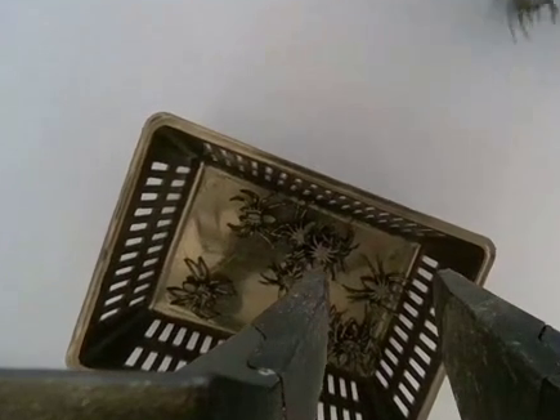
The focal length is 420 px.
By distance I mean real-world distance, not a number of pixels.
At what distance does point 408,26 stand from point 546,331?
194mm

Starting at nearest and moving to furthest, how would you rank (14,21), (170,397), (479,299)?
(170,397), (479,299), (14,21)

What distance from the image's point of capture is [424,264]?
0.215m

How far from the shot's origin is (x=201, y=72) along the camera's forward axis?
218 millimetres

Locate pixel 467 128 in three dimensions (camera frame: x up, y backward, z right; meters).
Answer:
(0.046, -0.222, 0.105)

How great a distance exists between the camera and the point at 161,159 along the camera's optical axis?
7.14 inches

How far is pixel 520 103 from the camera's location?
221mm

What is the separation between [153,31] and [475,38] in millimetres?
168

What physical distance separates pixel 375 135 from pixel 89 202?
0.152 metres

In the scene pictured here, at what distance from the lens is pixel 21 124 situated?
220 millimetres

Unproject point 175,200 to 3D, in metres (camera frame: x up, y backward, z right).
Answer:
(0.005, -0.212, -0.050)

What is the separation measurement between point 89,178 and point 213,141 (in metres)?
0.090

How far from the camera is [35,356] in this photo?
233 millimetres

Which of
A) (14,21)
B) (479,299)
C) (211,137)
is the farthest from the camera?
(14,21)

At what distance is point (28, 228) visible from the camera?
22.5 cm

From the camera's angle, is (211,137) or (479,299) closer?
(479,299)

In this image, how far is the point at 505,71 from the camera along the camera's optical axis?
0.219m

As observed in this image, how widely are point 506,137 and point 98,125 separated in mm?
217

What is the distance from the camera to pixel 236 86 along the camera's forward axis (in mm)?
219

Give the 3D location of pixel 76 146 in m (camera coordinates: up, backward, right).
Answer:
(0.032, -0.221, -0.100)

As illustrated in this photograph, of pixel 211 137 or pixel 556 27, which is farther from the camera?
pixel 556 27

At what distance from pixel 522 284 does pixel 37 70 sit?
28.3 centimetres

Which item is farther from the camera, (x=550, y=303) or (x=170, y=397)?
(x=550, y=303)
